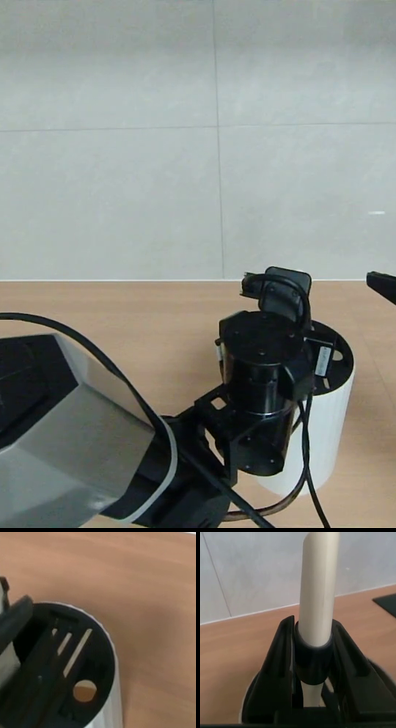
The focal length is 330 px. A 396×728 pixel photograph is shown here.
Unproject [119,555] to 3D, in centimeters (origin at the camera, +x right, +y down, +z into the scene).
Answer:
(4.4, -14.9, 67.4)

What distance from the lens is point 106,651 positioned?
0.983ft

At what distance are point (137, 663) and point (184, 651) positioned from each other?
0.079m

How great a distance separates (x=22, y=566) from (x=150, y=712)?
399mm

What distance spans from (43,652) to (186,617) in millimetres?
349

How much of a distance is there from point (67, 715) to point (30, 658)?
6.4 centimetres

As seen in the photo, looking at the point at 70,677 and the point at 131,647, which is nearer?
the point at 70,677

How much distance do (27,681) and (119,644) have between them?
284mm

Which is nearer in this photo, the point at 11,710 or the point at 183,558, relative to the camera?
the point at 11,710

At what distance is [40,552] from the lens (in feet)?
2.314

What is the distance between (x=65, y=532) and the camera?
724 millimetres

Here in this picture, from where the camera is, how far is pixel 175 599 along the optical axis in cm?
61.3

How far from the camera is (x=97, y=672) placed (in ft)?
0.960

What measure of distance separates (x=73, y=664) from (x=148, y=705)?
0.222m

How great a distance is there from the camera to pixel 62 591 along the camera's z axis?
64.8cm

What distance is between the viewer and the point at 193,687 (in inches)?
19.56

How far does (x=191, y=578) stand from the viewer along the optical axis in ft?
2.056

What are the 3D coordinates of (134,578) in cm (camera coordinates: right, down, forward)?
(7.0, -10.0, 65.1)

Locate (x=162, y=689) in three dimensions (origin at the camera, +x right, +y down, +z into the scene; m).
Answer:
(0.096, 0.089, 0.497)

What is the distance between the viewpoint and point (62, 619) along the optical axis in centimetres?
32.2

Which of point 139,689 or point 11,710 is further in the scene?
point 139,689
